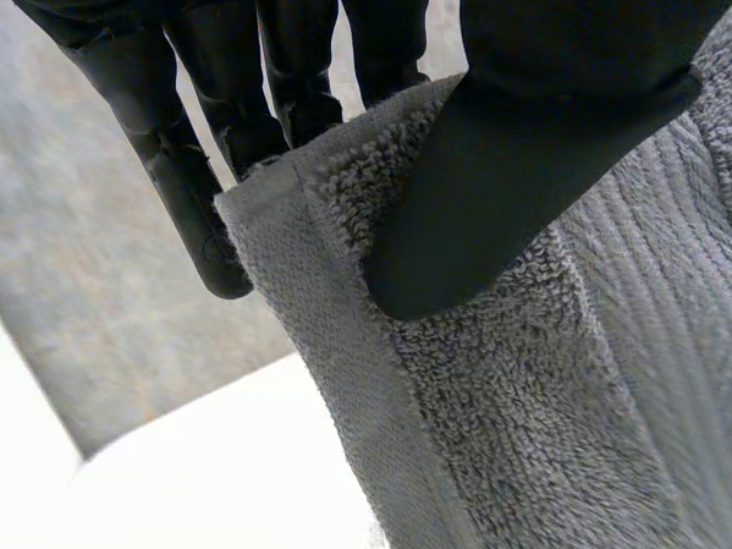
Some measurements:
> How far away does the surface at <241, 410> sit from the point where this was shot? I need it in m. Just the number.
0.558
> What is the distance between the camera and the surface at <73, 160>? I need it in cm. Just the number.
55.8
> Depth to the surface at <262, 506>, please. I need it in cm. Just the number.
40.3
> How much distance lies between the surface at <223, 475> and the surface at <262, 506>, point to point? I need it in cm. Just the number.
7.6
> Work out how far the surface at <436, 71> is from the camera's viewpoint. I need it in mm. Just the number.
674
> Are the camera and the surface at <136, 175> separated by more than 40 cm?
yes
